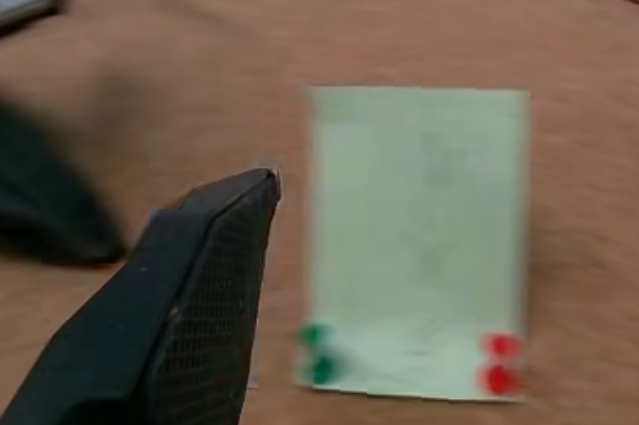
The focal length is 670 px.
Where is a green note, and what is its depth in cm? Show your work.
Location: (418, 169)
Endpoints: (410, 395), (423, 89)
Size in the image = √((423 - 410)² + (395 - 89)²) = 306 px
Actual size ≈ 7.0 cm
Depth = focal length × actual size / size in the image = 670 × 7.0 / 306 = 15.3 cm
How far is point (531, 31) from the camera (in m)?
0.26
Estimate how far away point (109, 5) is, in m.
0.28
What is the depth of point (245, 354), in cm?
8.5
